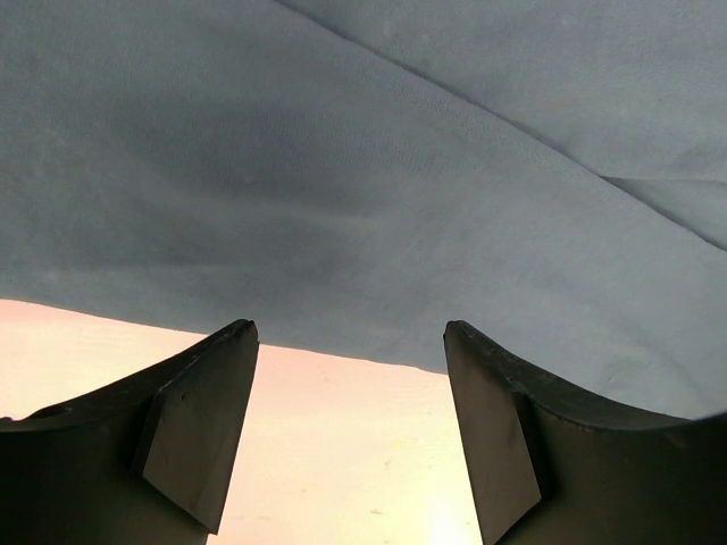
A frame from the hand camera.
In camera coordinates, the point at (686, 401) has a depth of 31.0 cm.
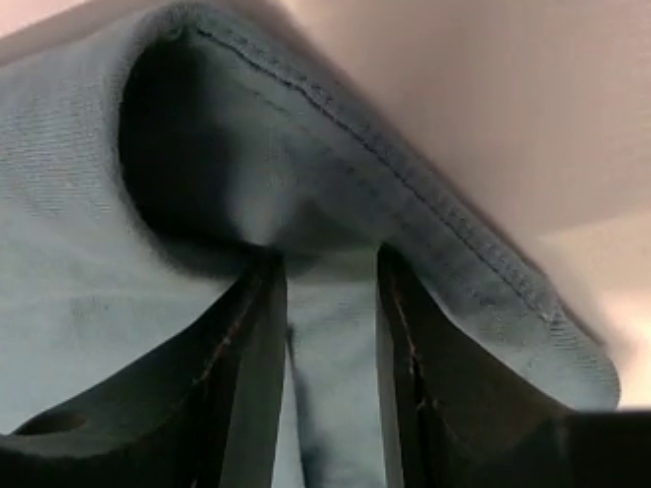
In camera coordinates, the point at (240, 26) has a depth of 11.6 cm.
